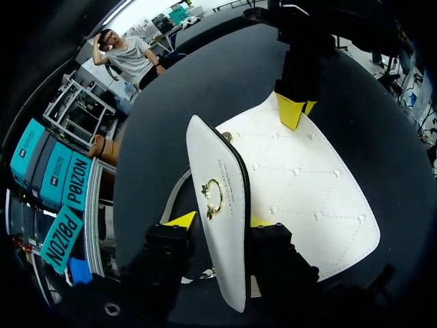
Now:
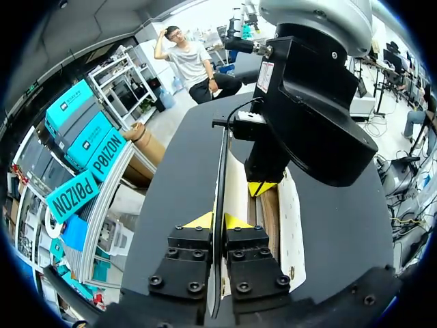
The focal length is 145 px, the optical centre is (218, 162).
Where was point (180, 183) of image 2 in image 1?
[138, 173]
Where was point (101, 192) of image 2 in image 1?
[85, 222]
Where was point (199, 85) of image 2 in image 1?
[146, 76]
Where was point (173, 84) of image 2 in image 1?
[127, 90]
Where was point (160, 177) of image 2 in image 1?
[122, 175]
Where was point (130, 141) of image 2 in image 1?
[95, 157]
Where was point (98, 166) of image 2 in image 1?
[73, 197]
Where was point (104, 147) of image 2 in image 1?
[72, 175]
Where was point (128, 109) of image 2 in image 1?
[92, 132]
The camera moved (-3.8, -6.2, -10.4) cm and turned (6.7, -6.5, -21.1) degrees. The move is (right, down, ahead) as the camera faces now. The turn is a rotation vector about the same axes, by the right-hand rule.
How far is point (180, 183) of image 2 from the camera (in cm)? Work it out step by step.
Match in image 1: (138, 173)
Lens distortion: too large to triangulate
Depth ≈ 41.2 cm
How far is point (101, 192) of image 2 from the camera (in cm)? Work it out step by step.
Match in image 1: (85, 222)
Lens distortion: too large to triangulate
Depth ≈ 60.5 cm
